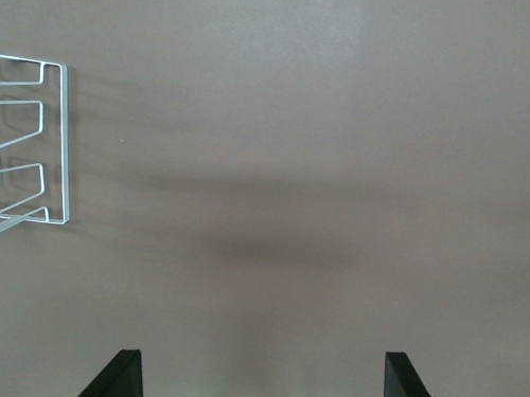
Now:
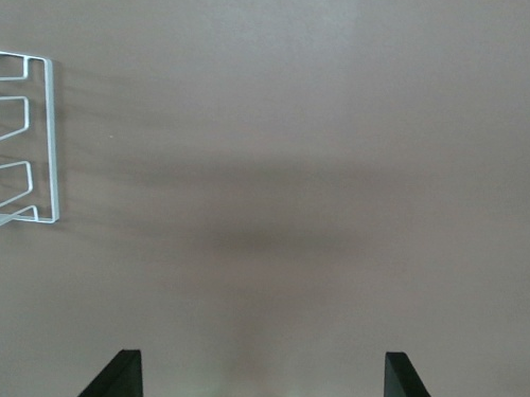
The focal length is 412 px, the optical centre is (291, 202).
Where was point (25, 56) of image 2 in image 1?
[42, 62]
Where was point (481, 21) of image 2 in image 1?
[481, 33]
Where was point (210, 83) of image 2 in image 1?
[219, 89]
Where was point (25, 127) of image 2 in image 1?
[40, 130]
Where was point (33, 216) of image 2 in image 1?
[44, 217]
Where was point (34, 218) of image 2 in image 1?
[45, 219]
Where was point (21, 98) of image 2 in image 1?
[36, 103]
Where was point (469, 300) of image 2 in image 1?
[470, 304]
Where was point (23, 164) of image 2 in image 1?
[36, 166]
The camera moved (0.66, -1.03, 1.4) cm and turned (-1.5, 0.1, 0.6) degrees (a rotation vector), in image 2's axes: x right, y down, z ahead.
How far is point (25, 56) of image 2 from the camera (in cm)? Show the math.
Match in image 1: (42, 62)
Lens distortion: small
Without the rotation = (42, 62) rotated by (1.5, -0.1, -0.6) degrees = (37, 52)
Disparity in x = 37 - 25 = 12 px
Pixels from centre = 37 - 291 = -254 px
Depth = (focal length * move right - pixels from centre * move ahead) / disparity = (412 * 0.66 - (-254) * 1.4) / 12 = (271.92 - (-355.6)) / 12 = 627.52 / 12 = 52.3 cm
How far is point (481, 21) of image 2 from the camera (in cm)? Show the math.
Match in image 1: (481, 33)
Lens distortion: small
Without the rotation = (481, 33) rotated by (1.5, -0.1, -0.6) degrees = (480, 18)
Disparity in y = 18 - 21 = -3 px, too small to triangulate
Depth by eye: about 51.8 cm
